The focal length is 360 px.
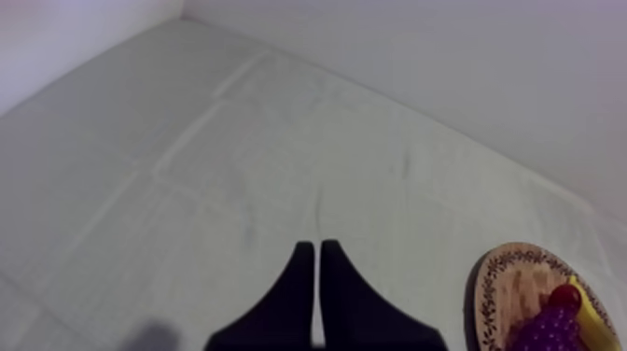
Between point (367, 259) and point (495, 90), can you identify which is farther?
point (495, 90)

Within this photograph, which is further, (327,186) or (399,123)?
(399,123)

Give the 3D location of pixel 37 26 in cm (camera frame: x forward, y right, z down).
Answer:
(36.4, -38.8, -21.4)

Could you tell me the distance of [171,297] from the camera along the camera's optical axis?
0.912 feet

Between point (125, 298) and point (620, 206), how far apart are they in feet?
3.15

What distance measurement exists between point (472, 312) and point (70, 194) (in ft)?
1.45

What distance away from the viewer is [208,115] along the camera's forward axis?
0.48 m

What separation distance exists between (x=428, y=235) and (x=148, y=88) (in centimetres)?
44.2

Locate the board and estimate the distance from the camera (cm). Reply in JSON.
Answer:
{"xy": [508, 288], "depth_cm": 36.8}

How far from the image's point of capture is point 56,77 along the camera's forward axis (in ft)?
1.45

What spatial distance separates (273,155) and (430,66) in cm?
36.0

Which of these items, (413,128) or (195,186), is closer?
(195,186)

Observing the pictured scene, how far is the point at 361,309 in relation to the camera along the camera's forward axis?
77 mm

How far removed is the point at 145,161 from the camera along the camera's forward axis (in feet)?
1.26

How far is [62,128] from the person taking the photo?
1.255 feet

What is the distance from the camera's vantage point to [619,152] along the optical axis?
563 mm

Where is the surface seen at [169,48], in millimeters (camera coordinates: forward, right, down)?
(592, -263, -238)

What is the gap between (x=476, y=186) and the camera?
0.53 metres
